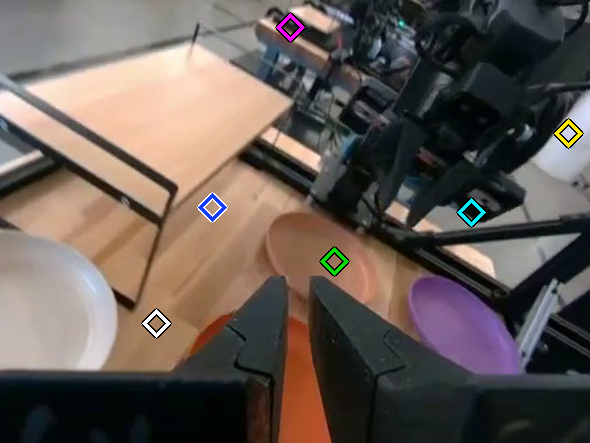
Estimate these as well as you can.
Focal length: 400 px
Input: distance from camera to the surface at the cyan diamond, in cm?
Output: 41.4
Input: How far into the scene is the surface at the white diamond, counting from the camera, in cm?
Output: 41.7
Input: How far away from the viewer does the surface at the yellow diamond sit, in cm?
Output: 444.1
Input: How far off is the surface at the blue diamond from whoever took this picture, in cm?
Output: 60.2
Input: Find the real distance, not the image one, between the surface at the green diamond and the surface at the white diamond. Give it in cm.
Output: 31.5
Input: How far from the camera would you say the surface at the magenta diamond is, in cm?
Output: 167.1
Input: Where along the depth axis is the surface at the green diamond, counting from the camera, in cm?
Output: 64.6
